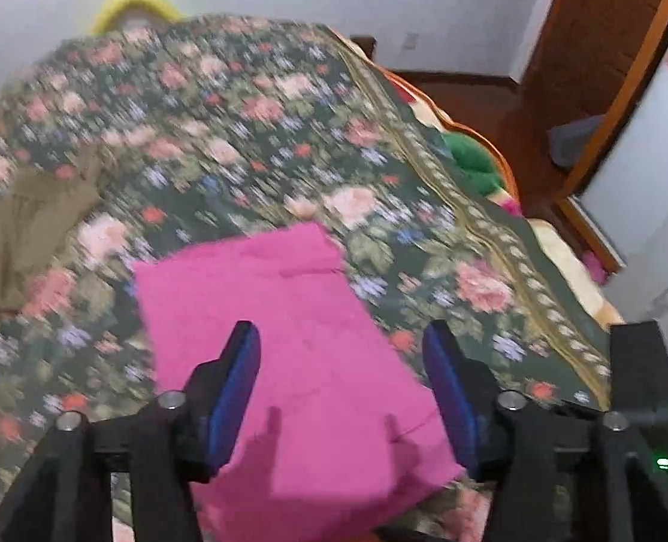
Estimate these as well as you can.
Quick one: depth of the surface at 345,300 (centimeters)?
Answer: 27.8 centimetres
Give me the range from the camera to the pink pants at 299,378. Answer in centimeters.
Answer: 23.1 centimetres
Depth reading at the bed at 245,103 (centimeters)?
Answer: 49.1 centimetres
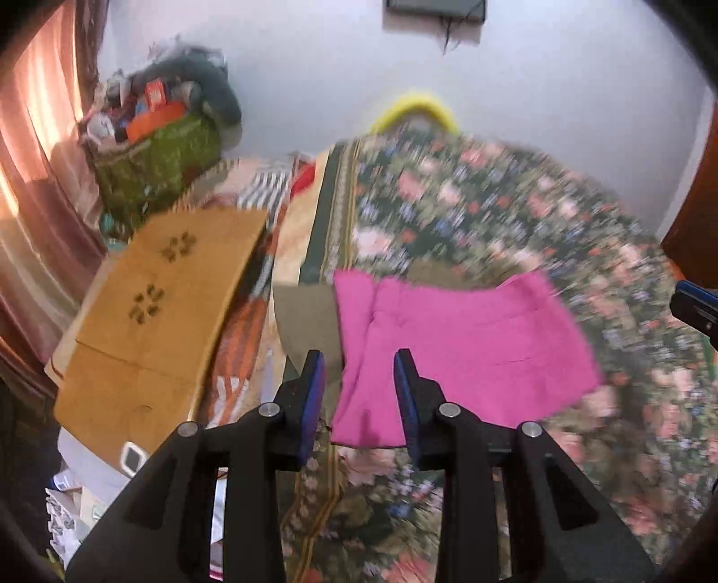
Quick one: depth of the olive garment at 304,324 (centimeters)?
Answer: 26.6 centimetres
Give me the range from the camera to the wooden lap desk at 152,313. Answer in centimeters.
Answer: 34.1 centimetres
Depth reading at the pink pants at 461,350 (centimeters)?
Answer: 24.0 centimetres
